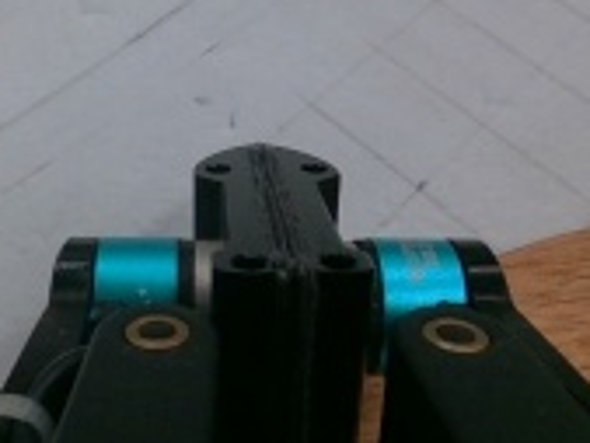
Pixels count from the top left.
point (x=109, y=183) vs point (x=308, y=231) nearer	Point (x=308, y=231)
point (x=459, y=29) depth	6.0 inches
point (x=221, y=270) camera distance	2.7 inches
depth to point (x=148, y=340)	2.3 inches
depth at point (x=75, y=54)	5.2 inches
point (x=542, y=252) z distance from camera	4.5 inches
d(point (x=109, y=183), point (x=308, y=231))	2.1 inches
